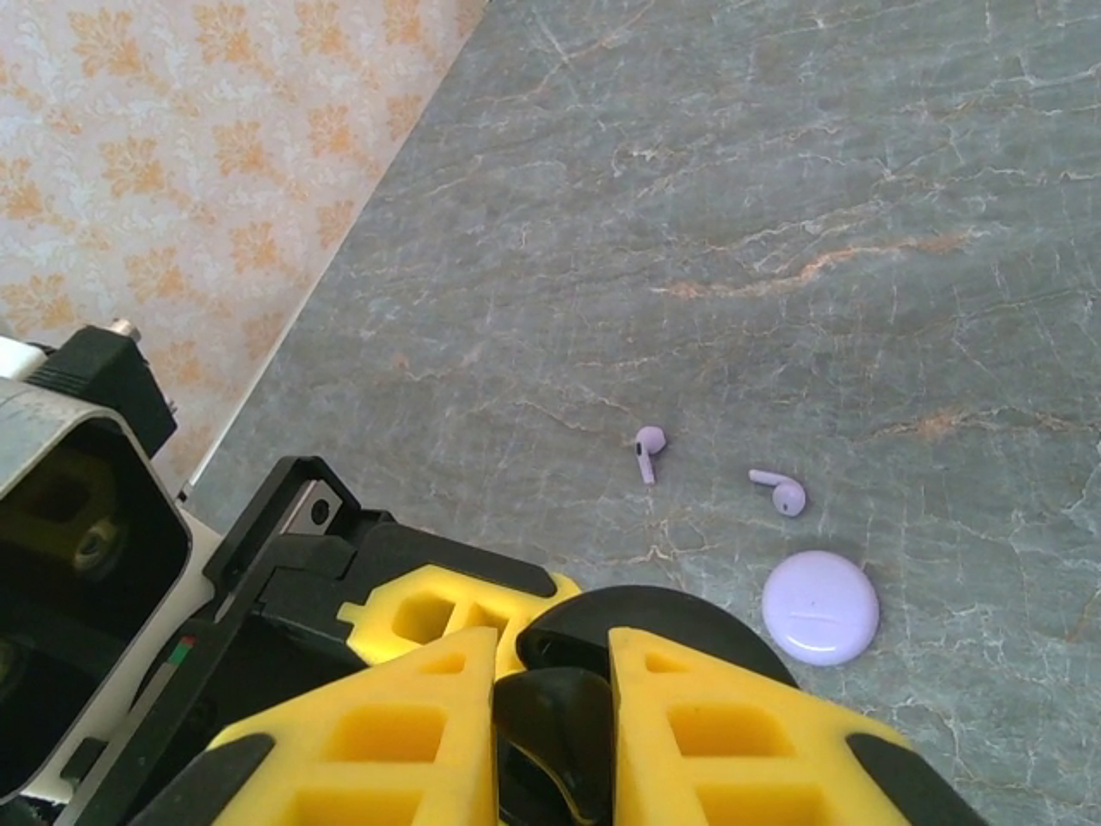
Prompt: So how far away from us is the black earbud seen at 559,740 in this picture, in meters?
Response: 0.086 meters

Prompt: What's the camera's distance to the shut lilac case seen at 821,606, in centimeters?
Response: 29.1 centimeters

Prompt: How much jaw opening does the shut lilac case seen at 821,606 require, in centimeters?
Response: 4.9 centimeters

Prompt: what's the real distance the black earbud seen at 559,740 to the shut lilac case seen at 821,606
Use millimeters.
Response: 240 millimeters

